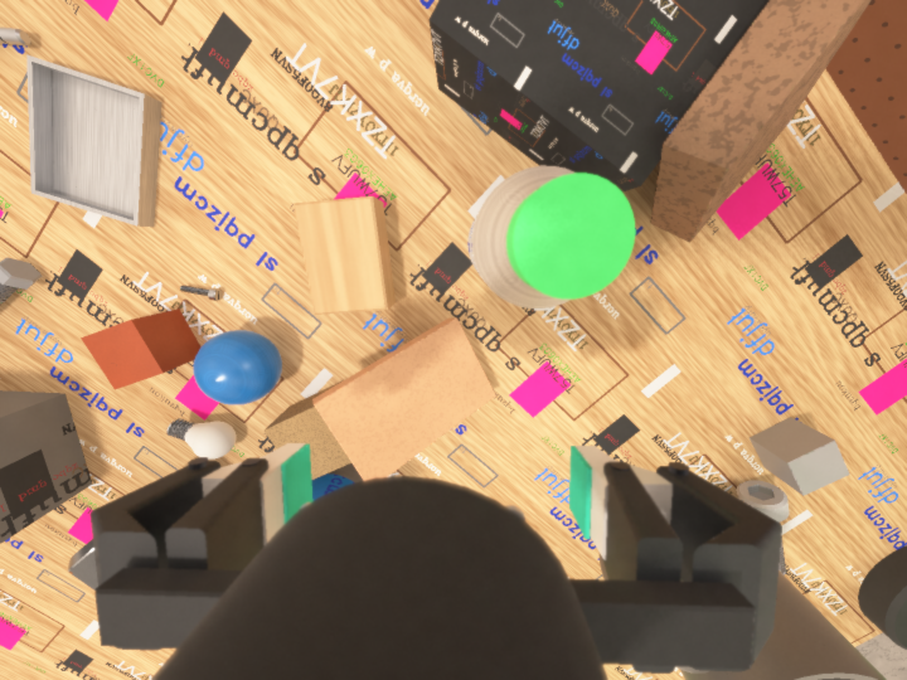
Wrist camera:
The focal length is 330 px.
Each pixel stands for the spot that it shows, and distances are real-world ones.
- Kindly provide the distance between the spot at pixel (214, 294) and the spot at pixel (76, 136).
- 10.4 cm
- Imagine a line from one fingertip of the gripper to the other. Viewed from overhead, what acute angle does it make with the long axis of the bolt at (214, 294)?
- 12 deg
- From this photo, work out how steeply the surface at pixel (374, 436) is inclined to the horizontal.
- 29 deg
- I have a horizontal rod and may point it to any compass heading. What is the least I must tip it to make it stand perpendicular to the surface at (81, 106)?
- 90 deg
